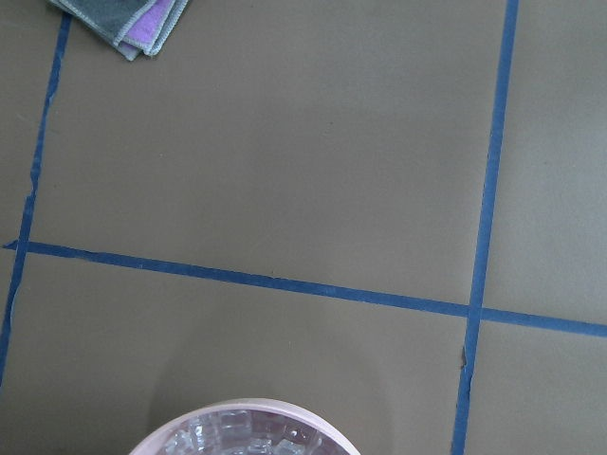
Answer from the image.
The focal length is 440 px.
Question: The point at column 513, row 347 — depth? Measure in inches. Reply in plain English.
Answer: Around 14.3 in.

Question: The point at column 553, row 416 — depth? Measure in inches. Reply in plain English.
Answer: Around 14.0 in.

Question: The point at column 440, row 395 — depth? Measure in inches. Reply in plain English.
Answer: Around 14.3 in.

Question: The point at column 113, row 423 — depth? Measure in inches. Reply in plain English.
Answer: Around 15.0 in.

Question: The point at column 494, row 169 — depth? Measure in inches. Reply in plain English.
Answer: Around 14.7 in.

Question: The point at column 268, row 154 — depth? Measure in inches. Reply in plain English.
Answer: Around 15.3 in.

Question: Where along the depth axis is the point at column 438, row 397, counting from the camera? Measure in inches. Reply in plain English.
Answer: Roughly 14.3 in.

